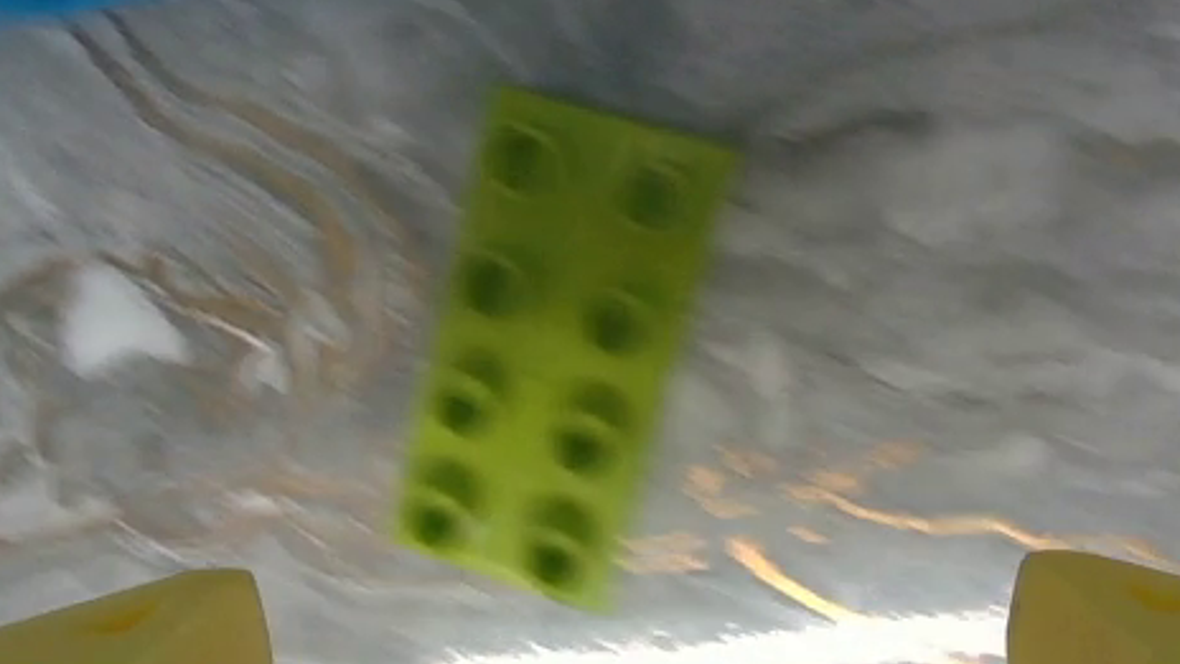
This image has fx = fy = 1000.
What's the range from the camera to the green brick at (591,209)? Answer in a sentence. The green brick at (591,209) has a depth from the camera of 12.2 centimeters.
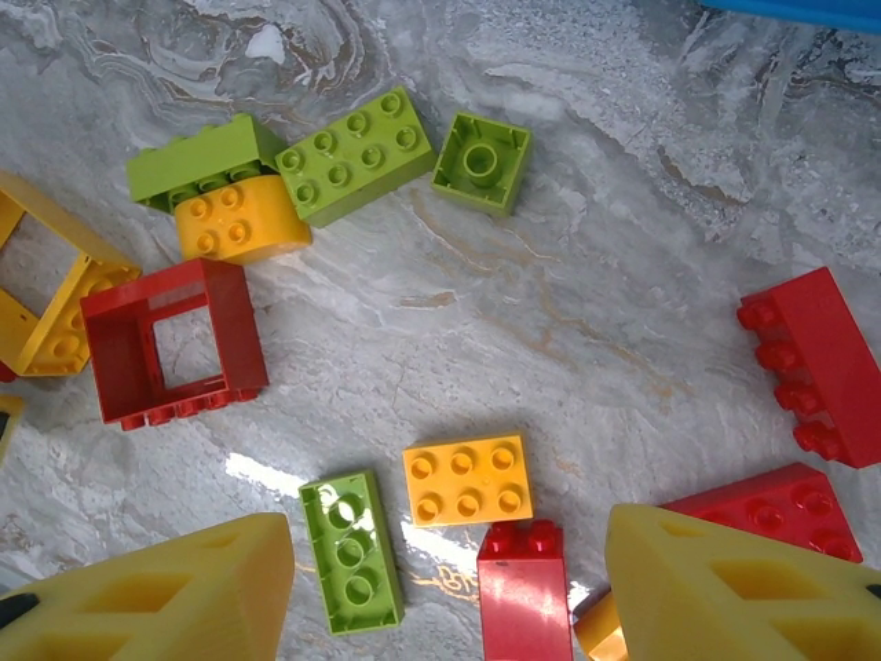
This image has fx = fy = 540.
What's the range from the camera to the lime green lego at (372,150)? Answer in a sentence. The lime green lego at (372,150) has a depth from the camera of 22.0 centimeters.
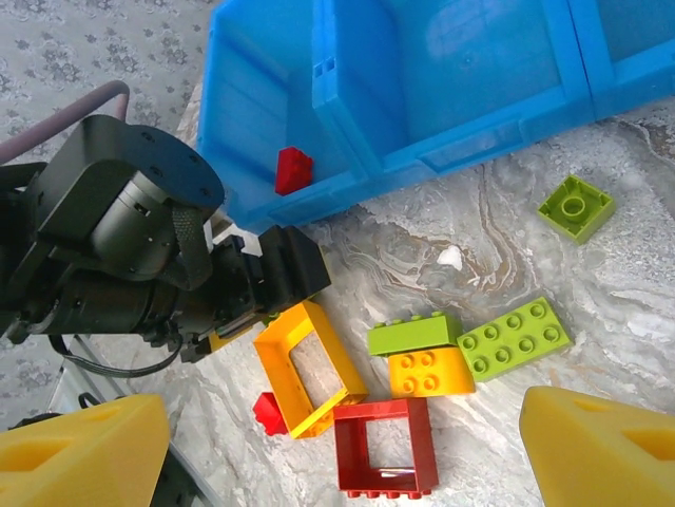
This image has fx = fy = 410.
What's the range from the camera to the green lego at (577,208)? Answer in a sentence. The green lego at (577,208) has a depth from the camera of 26.4 centimeters.
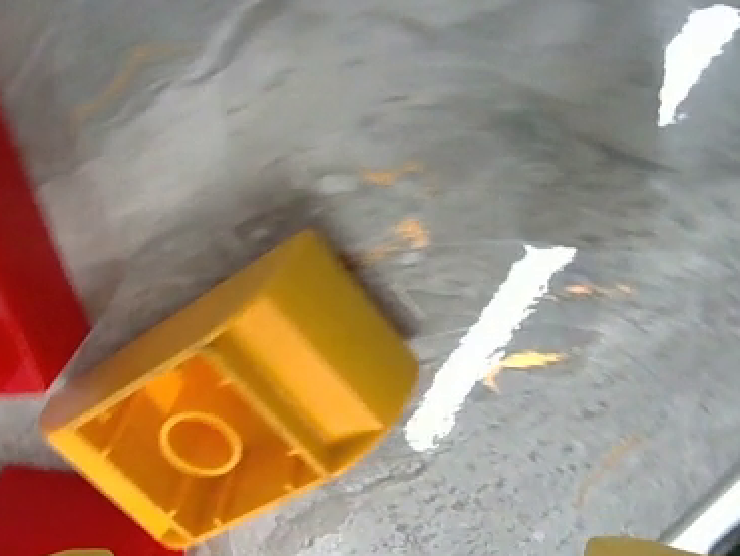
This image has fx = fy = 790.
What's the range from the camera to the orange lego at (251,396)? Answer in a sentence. The orange lego at (251,396) has a depth from the camera of 11.7 centimeters.
